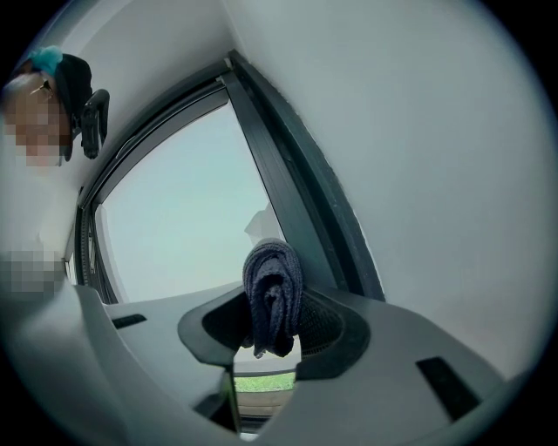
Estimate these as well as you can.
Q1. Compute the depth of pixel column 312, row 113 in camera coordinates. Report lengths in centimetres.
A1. Looks like 10.0 cm.

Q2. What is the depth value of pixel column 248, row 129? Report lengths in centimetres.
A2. It's roughly 15.7 cm from the lens.

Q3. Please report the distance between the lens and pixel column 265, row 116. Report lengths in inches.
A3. The camera is 6.3 in from pixel column 265, row 116.

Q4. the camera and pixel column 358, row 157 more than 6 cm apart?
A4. yes

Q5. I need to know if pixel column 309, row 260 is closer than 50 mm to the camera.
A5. no

